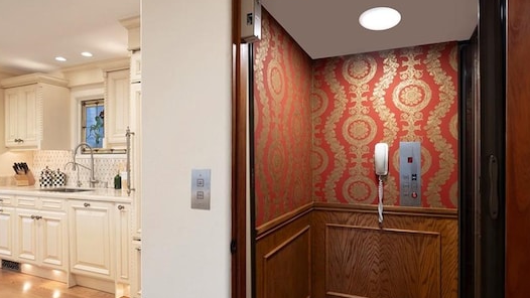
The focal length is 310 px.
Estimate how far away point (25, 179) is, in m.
4.113
